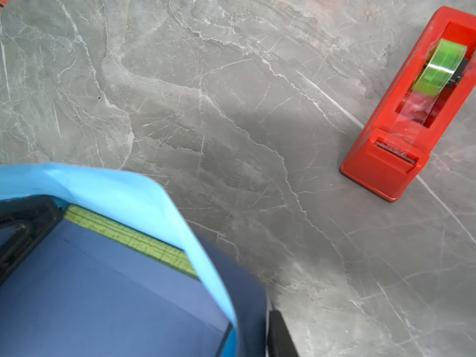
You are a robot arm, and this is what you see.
> In the camera on the hand, the red tape dispenser is how much up or down from the gripper center line? Measure in centimeters.
Up: 6.6 cm
> On which side, left or right, of the fingers is the thin green strip?
Left
> If we only count the gripper's forward direction, how far is the thin green strip from the fingertips? Measure in centimeters.
3.4 cm
